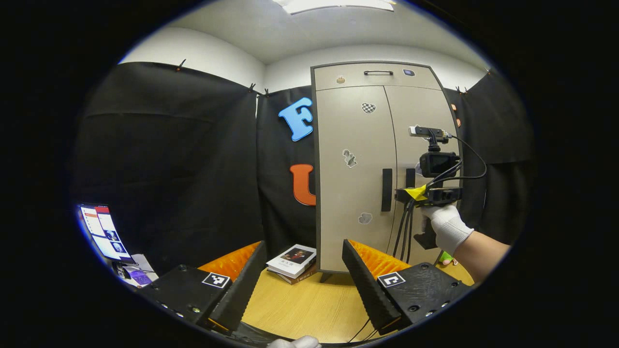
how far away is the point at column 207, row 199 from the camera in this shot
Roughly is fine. 75 centimeters
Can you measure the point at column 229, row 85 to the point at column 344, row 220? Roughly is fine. 122 centimeters
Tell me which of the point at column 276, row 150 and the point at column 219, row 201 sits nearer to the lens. the point at column 219, row 201
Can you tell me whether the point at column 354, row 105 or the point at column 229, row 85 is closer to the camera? the point at column 354, row 105
